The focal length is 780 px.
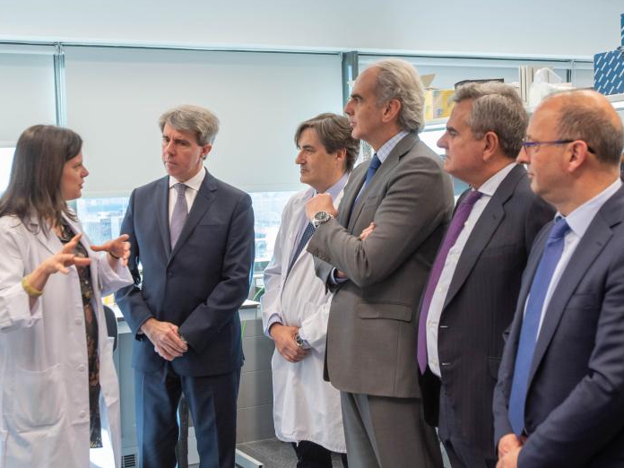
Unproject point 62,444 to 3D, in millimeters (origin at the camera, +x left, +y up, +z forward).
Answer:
(723, -609, 2214)

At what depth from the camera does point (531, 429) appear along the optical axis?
171 cm

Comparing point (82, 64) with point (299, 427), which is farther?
point (82, 64)

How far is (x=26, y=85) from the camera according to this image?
4.41 metres

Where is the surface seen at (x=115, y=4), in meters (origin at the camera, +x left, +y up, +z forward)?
(1.16, 1.35, 4.58)

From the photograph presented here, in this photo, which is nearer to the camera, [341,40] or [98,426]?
[98,426]

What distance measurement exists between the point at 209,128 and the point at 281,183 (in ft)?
7.88

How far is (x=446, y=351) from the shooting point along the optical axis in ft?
6.45

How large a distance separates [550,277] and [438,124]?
2232 mm

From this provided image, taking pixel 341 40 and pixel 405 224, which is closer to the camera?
pixel 405 224

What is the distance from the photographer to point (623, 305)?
1.54 metres

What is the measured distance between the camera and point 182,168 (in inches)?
111

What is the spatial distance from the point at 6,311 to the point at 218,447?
101 cm

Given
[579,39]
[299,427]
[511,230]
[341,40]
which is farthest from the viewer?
[579,39]

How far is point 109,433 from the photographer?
2.38m

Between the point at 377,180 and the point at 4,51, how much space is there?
2935 mm

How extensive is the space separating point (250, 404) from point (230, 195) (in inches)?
80.4

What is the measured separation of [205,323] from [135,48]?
2599 mm

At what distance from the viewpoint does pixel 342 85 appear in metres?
5.45

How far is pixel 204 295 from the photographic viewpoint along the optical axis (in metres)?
2.77

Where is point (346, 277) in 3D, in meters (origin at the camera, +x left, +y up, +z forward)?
(-0.10, -0.13, 2.28)

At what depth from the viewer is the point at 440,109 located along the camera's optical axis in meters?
3.93

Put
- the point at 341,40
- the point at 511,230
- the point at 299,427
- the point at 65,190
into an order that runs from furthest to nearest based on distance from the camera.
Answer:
the point at 341,40, the point at 299,427, the point at 65,190, the point at 511,230
